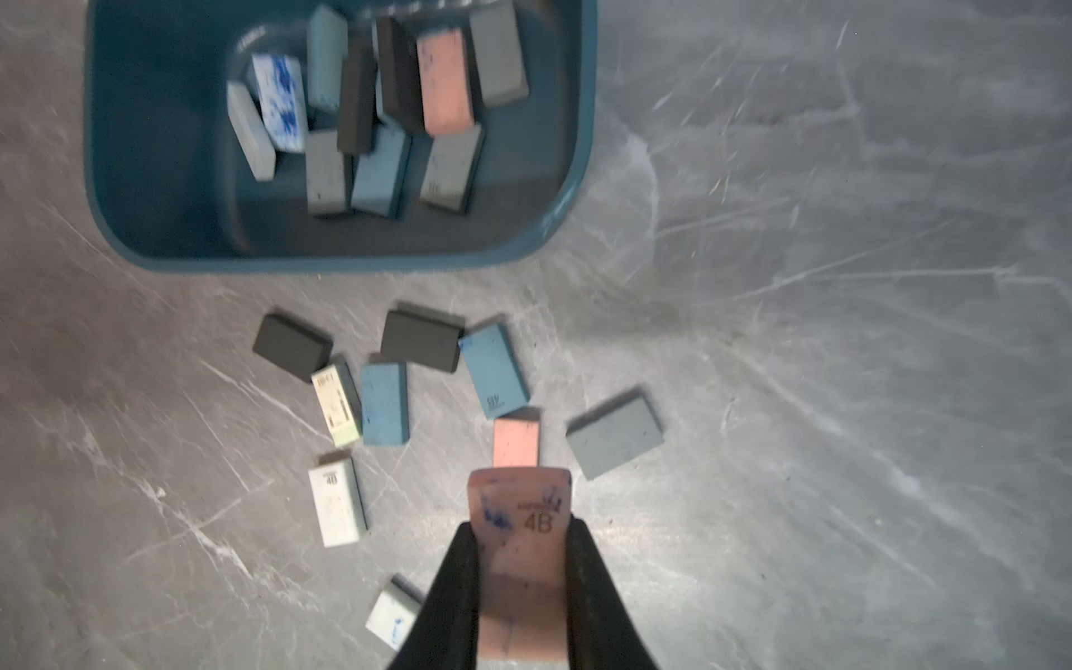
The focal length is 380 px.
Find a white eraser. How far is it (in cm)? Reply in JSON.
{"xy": [336, 498], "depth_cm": 22.2}
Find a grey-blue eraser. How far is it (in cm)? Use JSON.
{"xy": [486, 347], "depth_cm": 20.4}
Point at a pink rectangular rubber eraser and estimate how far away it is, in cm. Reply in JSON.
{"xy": [441, 49], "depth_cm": 19.3}
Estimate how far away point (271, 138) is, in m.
0.222
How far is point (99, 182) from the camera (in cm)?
18.3
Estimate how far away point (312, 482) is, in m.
0.225
